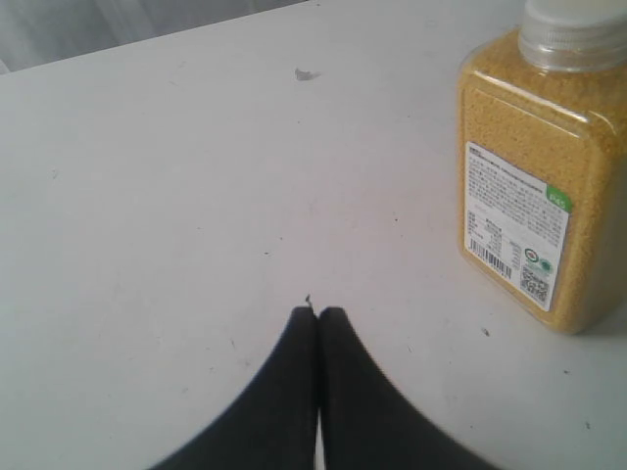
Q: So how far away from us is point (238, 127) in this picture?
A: Estimated at 46.1 cm.
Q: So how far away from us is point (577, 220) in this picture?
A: Estimated at 19.0 cm.
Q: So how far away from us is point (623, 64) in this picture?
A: Estimated at 16.5 cm.
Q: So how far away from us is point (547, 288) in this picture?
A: Estimated at 23.1 cm.
